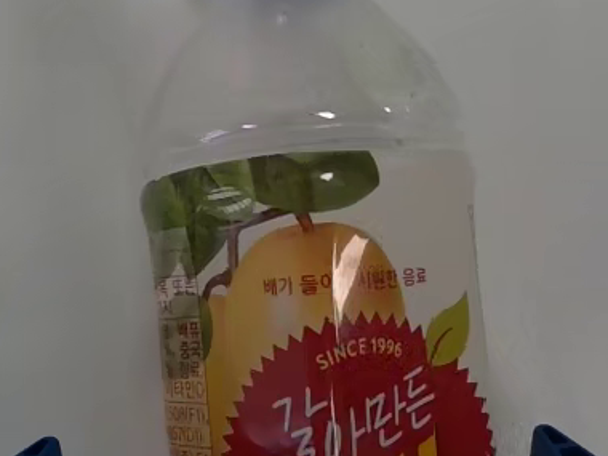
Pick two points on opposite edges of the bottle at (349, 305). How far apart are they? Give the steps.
Real size ≈ 5.7 cm
Opposite edges: (161, 325), (478, 292)
Size in pixels = √((478 - 161)² + (325 - 292)²) = 319 px
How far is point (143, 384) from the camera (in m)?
0.15
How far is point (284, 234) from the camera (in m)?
0.10
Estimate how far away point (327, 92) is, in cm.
10.8
